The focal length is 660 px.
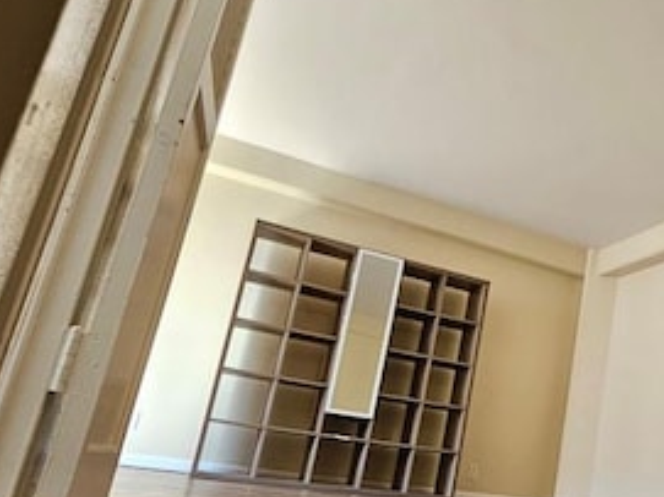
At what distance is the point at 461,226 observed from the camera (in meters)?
5.77

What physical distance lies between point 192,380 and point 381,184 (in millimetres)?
2118

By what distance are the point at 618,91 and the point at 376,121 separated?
169 centimetres

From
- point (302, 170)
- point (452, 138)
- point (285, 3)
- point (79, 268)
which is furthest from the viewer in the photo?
point (302, 170)

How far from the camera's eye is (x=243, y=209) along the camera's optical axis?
5.60 meters

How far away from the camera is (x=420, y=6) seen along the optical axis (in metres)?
3.38

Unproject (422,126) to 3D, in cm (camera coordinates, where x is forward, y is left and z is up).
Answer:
(455, -64, 83)

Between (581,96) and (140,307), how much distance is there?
314 centimetres

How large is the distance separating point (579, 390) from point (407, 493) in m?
1.85

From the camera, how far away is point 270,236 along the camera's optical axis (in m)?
5.45

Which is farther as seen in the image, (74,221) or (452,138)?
(452,138)

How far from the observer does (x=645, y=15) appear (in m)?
2.95

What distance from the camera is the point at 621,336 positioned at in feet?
17.7

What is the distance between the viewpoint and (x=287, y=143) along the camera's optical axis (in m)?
5.34

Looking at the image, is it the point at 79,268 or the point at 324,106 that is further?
the point at 324,106

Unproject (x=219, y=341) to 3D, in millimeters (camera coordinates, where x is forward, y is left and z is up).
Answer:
(5271, 775, -708)

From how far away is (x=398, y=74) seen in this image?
13.2ft

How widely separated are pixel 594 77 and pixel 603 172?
1.19 meters

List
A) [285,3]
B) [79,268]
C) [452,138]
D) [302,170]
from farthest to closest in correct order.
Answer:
[302,170], [452,138], [285,3], [79,268]

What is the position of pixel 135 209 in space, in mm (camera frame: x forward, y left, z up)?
(1232, 303, 59)

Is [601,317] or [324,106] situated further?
[601,317]

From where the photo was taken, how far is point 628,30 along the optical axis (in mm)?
3078

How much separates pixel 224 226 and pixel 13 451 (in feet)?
14.5
